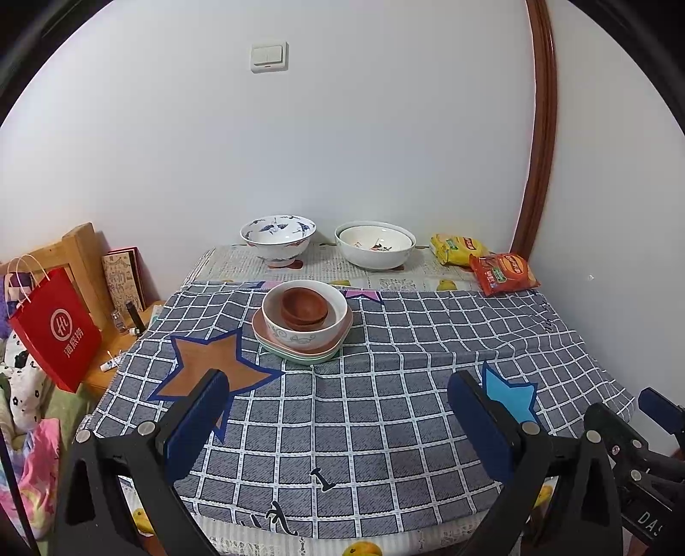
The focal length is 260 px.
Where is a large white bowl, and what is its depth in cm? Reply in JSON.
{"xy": [298, 340], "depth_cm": 33.9}
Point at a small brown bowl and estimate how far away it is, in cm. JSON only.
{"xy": [303, 306], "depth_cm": 40.6}
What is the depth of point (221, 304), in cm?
46.2
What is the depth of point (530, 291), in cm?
56.2
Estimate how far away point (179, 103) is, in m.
0.462
